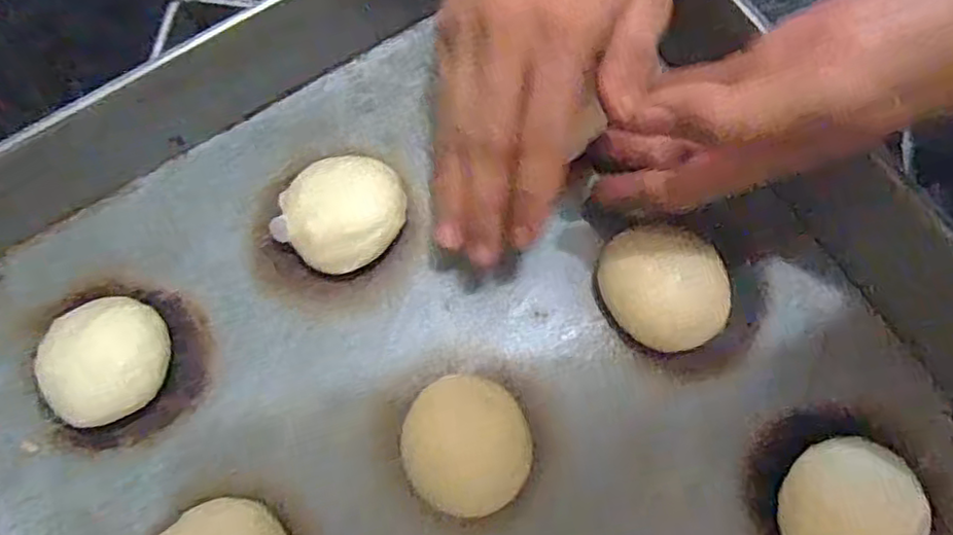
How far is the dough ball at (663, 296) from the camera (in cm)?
31.8
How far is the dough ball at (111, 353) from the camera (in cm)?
30.7
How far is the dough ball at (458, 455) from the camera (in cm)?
30.7
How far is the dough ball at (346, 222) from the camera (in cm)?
33.0
